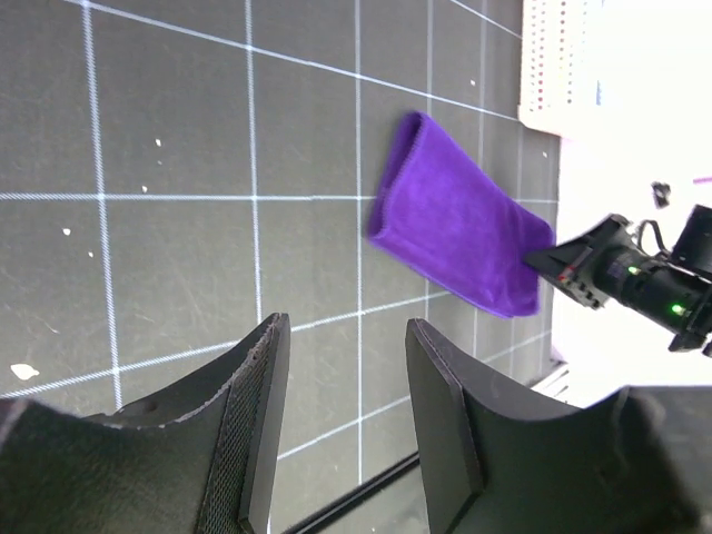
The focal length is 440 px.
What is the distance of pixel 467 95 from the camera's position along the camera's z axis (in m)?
0.510

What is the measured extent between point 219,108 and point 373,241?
0.183 metres

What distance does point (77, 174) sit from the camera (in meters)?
0.249

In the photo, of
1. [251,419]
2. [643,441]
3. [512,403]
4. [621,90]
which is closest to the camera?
[643,441]

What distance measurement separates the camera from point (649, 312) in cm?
43.3

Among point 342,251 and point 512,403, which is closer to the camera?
point 512,403

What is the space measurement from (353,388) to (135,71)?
31.3 cm

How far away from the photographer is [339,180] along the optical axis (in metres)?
0.387

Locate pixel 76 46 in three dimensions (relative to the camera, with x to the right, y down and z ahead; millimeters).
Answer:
(-158, -126, 243)

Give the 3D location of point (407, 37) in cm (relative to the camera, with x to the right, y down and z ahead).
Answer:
(5.0, -23.0, 43.0)

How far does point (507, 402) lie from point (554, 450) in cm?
2.6

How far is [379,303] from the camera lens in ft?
1.436

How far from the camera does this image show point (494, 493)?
0.063m

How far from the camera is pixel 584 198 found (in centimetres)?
75.7

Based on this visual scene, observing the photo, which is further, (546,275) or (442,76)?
(546,275)

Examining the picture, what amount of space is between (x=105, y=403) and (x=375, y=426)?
0.265 metres

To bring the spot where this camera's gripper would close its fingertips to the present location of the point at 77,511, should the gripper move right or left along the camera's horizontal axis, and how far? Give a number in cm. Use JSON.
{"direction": "left", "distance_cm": 2.3}

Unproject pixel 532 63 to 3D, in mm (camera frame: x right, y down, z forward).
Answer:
(231, -271, 571)

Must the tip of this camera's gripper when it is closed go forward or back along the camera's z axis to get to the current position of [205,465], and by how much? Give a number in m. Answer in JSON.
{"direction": "back", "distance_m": 0.085}

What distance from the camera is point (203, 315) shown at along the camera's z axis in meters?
0.311

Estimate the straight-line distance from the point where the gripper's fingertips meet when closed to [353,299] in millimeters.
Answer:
262

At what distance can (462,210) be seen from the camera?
19.62 inches

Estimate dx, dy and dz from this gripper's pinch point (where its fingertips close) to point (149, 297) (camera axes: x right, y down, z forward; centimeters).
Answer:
(-13.2, 0.0, 13.5)

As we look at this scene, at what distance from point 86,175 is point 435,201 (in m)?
0.323

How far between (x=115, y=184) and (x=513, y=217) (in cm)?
46.3

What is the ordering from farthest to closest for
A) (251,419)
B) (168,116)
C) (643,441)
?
(168,116) > (251,419) > (643,441)

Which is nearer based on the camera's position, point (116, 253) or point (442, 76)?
point (116, 253)
